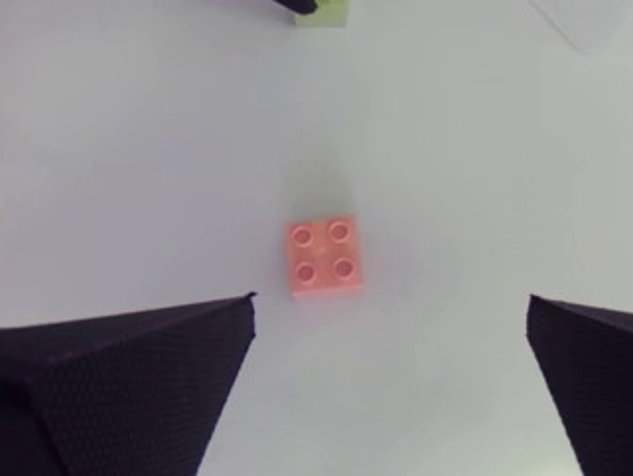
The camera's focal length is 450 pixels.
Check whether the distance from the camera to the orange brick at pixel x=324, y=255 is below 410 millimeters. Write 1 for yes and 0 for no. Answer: 1
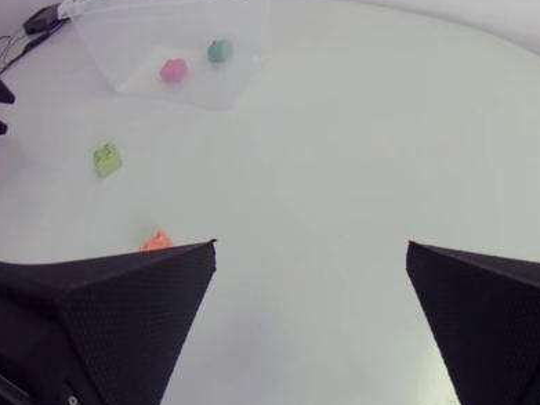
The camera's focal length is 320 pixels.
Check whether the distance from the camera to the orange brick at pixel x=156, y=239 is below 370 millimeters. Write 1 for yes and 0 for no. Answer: 1
